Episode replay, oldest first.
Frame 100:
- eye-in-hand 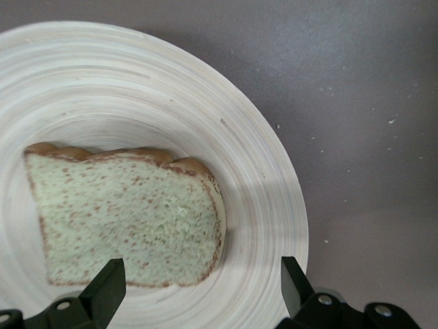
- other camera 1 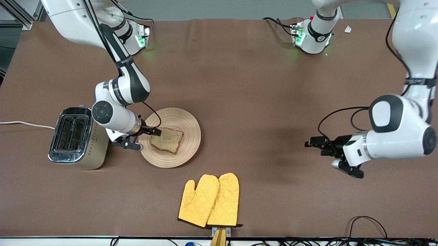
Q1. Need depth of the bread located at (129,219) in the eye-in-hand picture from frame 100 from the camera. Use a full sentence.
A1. The bread located at (129,219) in the eye-in-hand picture from frame 100 lies at roughly 19.6cm from the camera.

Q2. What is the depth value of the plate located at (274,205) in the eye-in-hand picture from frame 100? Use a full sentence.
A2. The depth of the plate located at (274,205) in the eye-in-hand picture from frame 100 is 17.9cm.

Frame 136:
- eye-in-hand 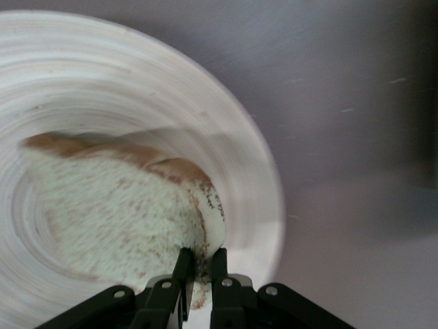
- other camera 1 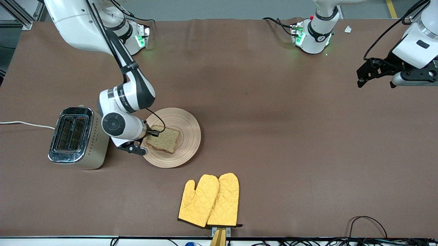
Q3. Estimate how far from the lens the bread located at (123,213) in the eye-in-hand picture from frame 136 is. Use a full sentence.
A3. The scene depth at the bread located at (123,213) in the eye-in-hand picture from frame 136 is 16.7cm.

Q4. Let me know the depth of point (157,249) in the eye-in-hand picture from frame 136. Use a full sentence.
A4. Looking through the camera, point (157,249) in the eye-in-hand picture from frame 136 is about 16.5cm away.

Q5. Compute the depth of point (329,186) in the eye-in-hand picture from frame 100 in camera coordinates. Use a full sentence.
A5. The z-distance from the camera to point (329,186) in the eye-in-hand picture from frame 100 is 21.2cm.

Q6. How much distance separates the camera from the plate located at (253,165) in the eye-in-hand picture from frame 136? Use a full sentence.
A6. The plate located at (253,165) in the eye-in-hand picture from frame 136 lies at roughly 19.1cm from the camera.

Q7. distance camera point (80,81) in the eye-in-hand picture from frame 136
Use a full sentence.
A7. Point (80,81) in the eye-in-hand picture from frame 136 sits 16.6cm from the camera.

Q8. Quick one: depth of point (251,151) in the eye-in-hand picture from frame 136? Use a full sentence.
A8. Looking through the camera, point (251,151) in the eye-in-hand picture from frame 136 is about 18.6cm away.

